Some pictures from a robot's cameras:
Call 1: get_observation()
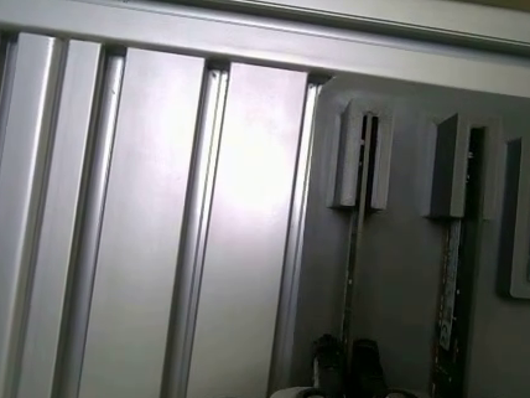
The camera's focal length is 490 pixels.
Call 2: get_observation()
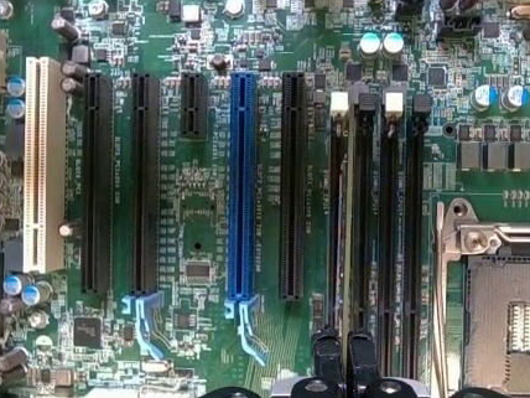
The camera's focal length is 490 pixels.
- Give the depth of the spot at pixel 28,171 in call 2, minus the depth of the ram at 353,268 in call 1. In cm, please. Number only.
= 2.9
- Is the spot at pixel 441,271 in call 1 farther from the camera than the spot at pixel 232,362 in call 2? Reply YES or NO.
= NO
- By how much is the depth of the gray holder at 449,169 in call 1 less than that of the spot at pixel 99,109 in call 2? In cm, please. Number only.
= 3.7
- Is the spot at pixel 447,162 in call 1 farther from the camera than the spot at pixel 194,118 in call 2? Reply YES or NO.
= NO
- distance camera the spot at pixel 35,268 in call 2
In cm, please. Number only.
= 19.8
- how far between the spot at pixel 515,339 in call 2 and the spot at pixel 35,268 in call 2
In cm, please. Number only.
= 19.3
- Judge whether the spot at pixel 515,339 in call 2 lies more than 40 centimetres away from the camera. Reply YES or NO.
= NO
